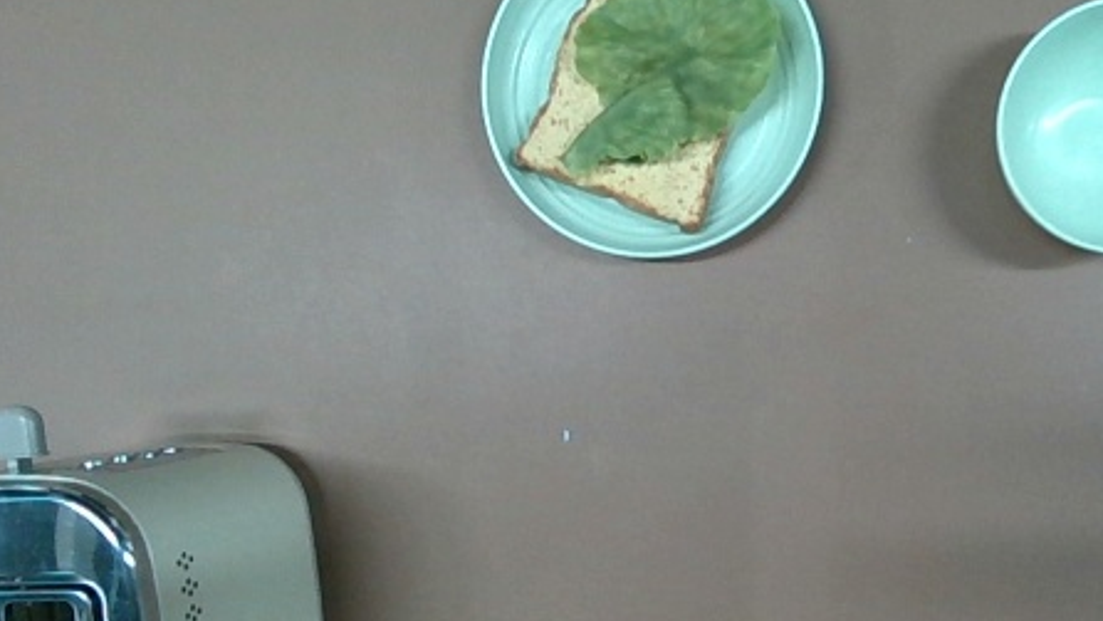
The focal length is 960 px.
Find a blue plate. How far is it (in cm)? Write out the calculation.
Position in the image: (772, 137)
Endpoints: (483, 84), (822, 84)
Apparent span = 822 - 483 = 339 px
True span ~ 19.8 cm
Depth = focal length * true span / apparent span = 960 * 19.8 / 339 = 56.1 cm
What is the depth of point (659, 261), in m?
0.581
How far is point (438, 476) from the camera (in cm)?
60.3
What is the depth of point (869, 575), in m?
0.584
